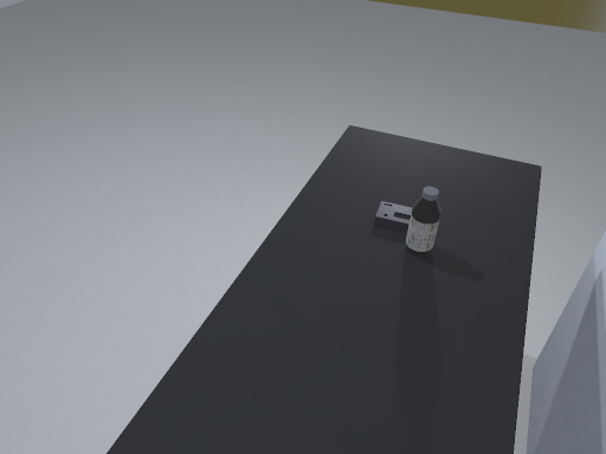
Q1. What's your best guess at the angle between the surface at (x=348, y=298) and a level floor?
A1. Roughly 0°

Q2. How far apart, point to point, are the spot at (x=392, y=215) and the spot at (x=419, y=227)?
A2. Roughly 5 inches

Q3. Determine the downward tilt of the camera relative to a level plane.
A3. Roughly 40°

